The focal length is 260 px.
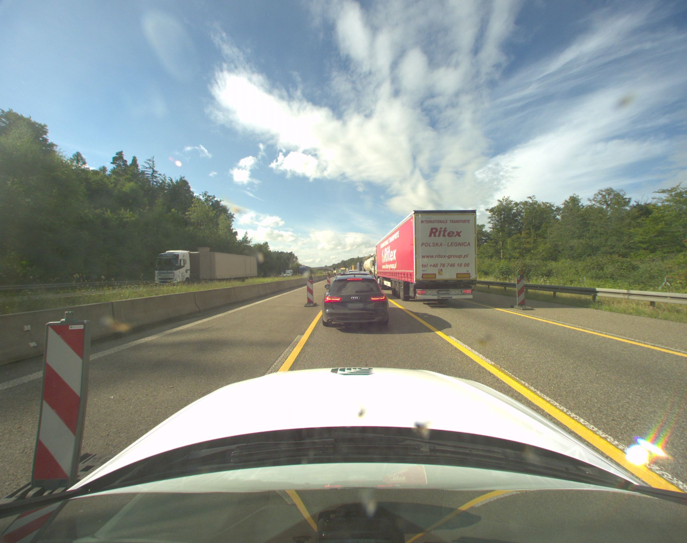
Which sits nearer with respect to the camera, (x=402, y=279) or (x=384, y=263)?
(x=402, y=279)

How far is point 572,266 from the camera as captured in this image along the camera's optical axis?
22.9 meters

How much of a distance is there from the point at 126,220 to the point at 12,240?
53.0 feet

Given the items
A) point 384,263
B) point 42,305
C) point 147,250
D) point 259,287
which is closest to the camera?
point 42,305

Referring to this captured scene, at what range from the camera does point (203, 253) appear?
29866 mm

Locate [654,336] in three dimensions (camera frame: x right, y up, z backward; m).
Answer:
(6.60, -1.42, -5.55)

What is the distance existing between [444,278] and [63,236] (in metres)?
31.7

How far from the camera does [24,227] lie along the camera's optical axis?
827 inches

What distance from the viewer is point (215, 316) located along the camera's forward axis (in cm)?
899

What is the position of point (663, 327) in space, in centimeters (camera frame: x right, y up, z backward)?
(788, -141, -642)

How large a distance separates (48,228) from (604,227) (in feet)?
280

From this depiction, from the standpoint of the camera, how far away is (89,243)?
93.6ft

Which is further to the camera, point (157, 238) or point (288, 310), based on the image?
point (157, 238)

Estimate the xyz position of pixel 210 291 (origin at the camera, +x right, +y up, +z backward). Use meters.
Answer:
(-6.12, -0.93, -11.38)

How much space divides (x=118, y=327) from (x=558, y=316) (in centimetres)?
1267

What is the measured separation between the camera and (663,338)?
17.7ft

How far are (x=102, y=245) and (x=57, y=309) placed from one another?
35922 millimetres

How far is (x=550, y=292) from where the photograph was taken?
15.2 m

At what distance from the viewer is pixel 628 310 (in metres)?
8.68

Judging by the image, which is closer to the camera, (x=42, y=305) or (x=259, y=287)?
(x=42, y=305)

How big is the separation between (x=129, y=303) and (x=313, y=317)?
5.21 m

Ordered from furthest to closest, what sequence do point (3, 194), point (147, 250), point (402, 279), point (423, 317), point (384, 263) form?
point (147, 250) → point (3, 194) → point (384, 263) → point (402, 279) → point (423, 317)

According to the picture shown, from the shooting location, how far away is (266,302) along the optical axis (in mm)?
13324
